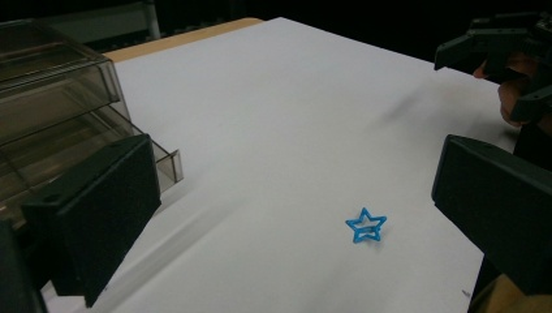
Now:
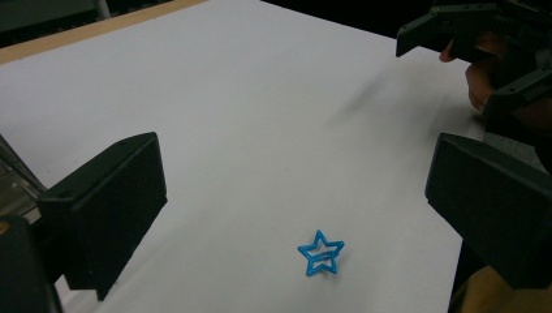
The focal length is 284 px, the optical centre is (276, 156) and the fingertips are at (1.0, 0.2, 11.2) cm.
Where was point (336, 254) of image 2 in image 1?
[379, 227]
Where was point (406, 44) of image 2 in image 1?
[444, 60]
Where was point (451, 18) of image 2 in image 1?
[485, 40]
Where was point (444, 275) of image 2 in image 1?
[472, 255]
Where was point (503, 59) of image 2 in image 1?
[533, 78]
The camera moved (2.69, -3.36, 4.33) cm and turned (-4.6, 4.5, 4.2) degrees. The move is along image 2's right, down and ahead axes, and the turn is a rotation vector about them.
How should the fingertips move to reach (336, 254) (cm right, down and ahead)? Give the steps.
Match in image 1: (379, 227)
Lens distortion: small
Corrected for the turn = (379, 227) rotated by (4.6, -4.5, -4.2) degrees = (357, 195)
Disparity in y = 195 - 254 = -59 px
Pixels from centre = 195 - 156 = 39 px
Depth = (focal length * move down - pixels from centre * move ahead) / disparity = (284 * (-3.36) - 39 * 4.33) / (-59) = (-954.24 - 168.87) / (-59) = -1123.11 / (-59) = 19.0 cm
Right of the camera = (x - centre x) * depth / focal length = (336 - 276) * 19.0 / 284 = 4.0 cm
Down from the camera = (y - centre y) * depth / focal length = (254 - 156) * 19.0 / 284 = 6.6 cm
Offset = (right, down, depth) - fingertips = (4.0, 6.6, 19.0) - (1.0, 0.2, 11.2) = (3.0, 6.4, 7.8) cm
Between the fingers? no
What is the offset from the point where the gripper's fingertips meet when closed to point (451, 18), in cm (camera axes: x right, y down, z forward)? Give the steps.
Match in image 1: (485, 40)
Lens distortion: small
Corrected for the turn = (485, 40) rotated by (4.6, -4.5, -4.2) degrees = (450, 5)
Disparity in y = 5 - 18 = -13 px
Pixels from centre = 5 - 156 = -151 px
Depth = (focal length * move down - pixels from centre * move ahead) / disparity = (284 * (-3.36) - (-151) * 4.33) / (-13) = (-954.24 - (-653.83)) / (-13) = -300.41 / (-13) = 23.1 cm
Right of the camera ~ 14.4 cm
Down from the camera ~ -11.4 cm
Offset = (right, down, depth) - fingertips = (14.4, -11.4, 23.1) - (1.0, 0.2, 11.2) = (13.4, -11.6, 11.9) cm
Between the fingers? no
